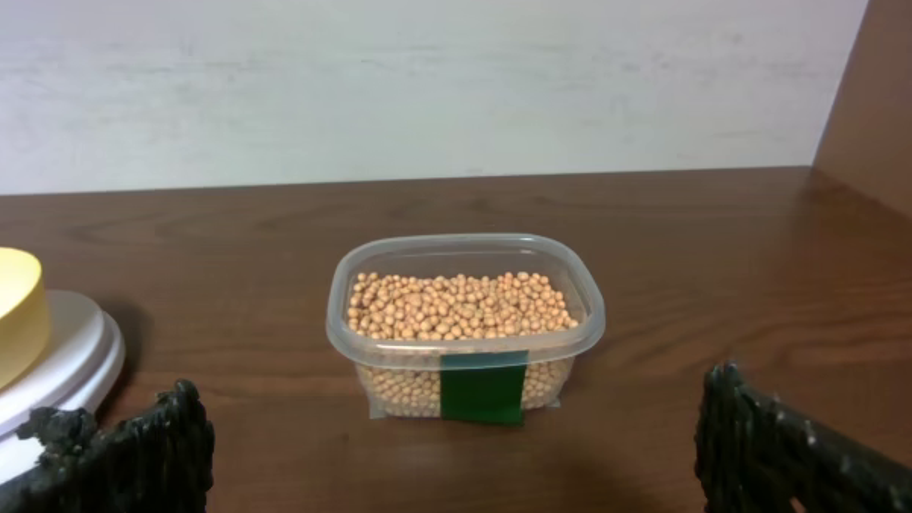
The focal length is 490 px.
Horizontally, the white scale @ (70, 378) is offset from the gripper to the left.
The pale yellow-green bowl @ (6, 325) is positioned to the gripper's left.
The approach-axis offset between the TCP and the white scale @ (70, 378) is 15.5 centimeters.
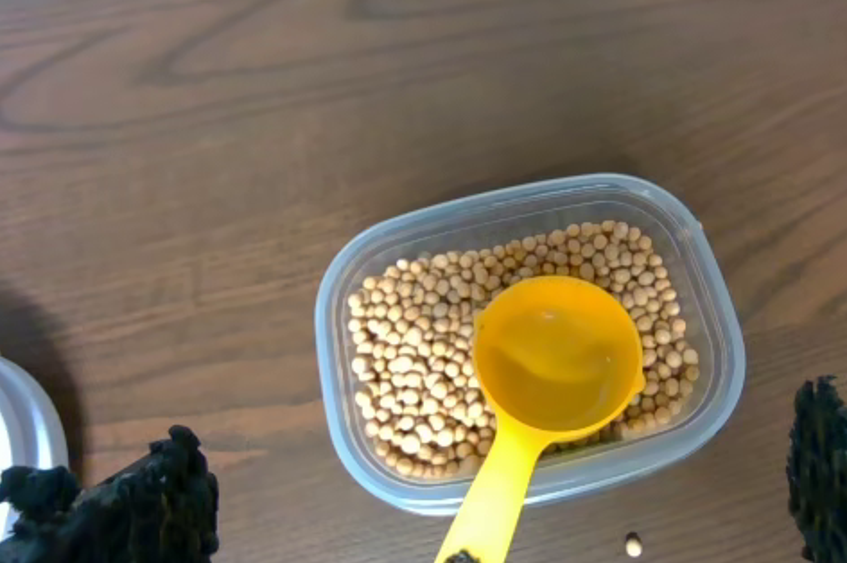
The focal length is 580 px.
Horizontally, the yellow scoop @ (558, 355) is offset from the gripper to the right.
The approach-axis offset between the TCP and the yellow scoop @ (558, 355) is 12.5 centimeters.
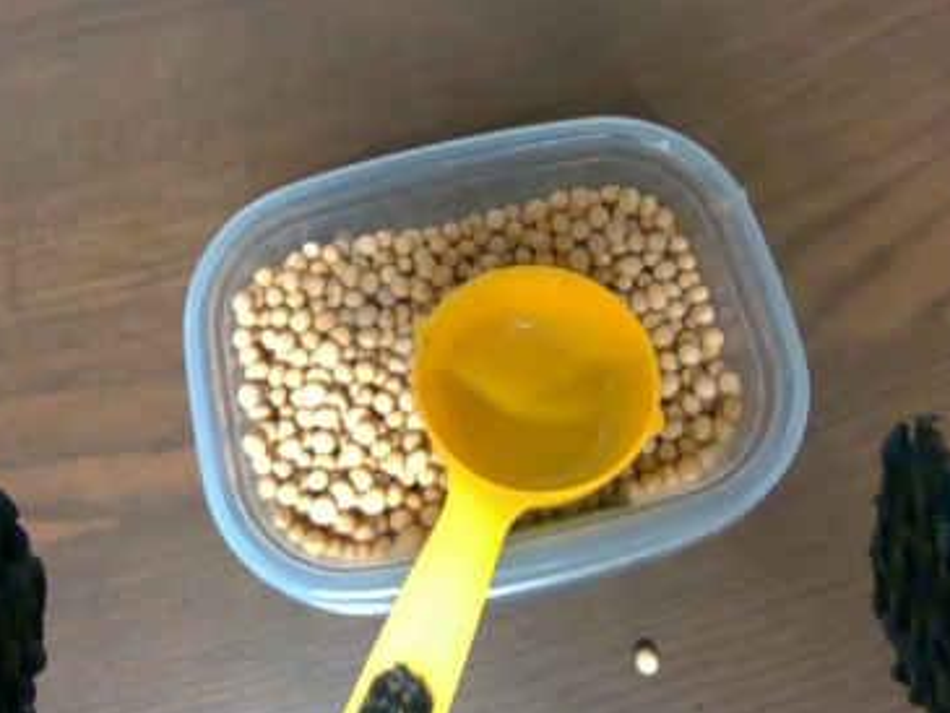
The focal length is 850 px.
Horizontally, the scoop @ (532, 344) is offset from the gripper to the right.
The approach-axis offset between the TCP and the scoop @ (532, 344) is 13.3 centimeters.
